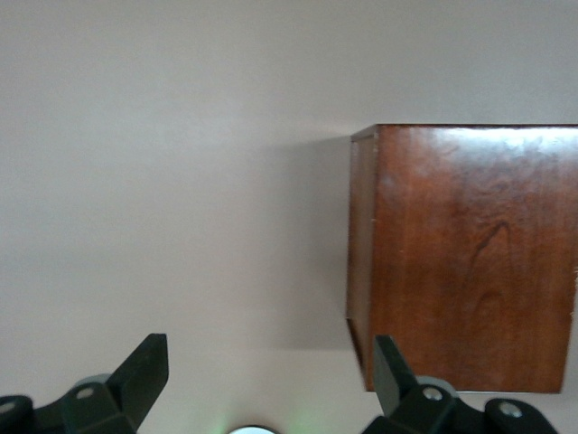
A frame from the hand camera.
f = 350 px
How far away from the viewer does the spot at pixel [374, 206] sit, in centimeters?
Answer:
I'd estimate 42.0 cm.
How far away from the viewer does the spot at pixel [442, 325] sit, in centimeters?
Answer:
I'd estimate 44.2 cm.
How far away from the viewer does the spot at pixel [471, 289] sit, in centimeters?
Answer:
I'd estimate 43.3 cm.
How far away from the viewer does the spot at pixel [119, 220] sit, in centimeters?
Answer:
I'd estimate 65.1 cm.
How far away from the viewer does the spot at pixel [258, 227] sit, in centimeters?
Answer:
I'd estimate 64.5 cm.
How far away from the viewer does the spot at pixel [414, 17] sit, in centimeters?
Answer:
I'd estimate 57.6 cm.
